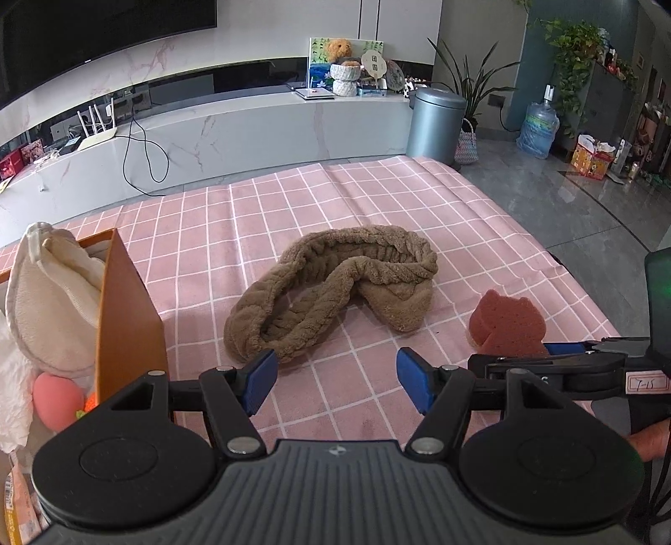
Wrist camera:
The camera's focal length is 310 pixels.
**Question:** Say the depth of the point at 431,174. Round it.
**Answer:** About 20 in.

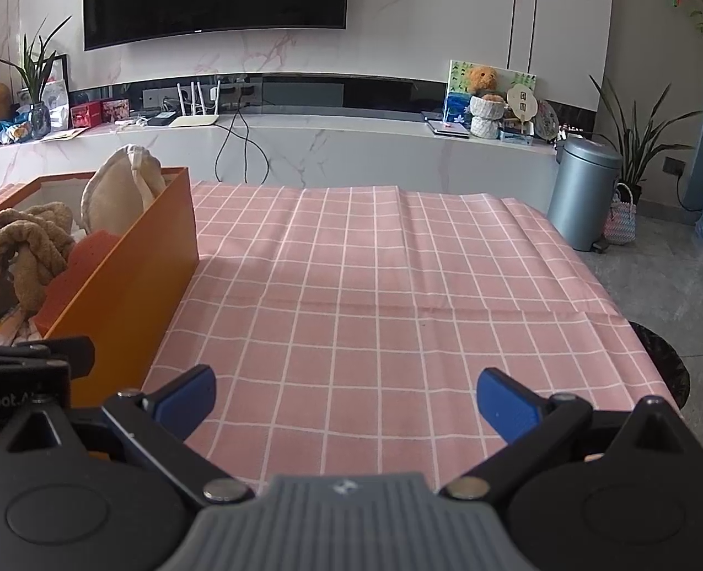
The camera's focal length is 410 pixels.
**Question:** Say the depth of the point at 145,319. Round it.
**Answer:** About 12 in.

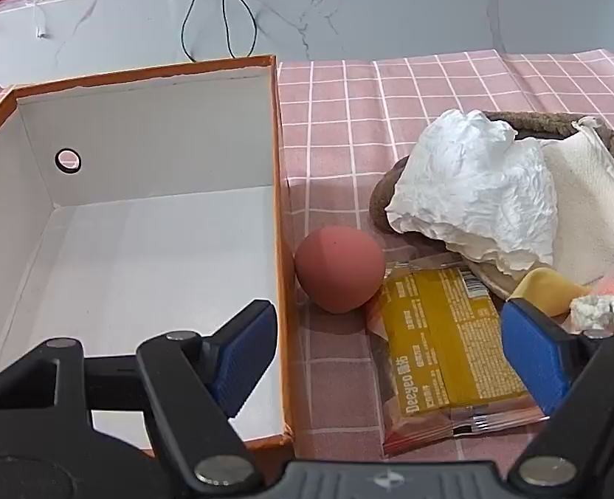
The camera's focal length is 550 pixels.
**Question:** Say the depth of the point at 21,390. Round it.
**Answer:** About 3 in.

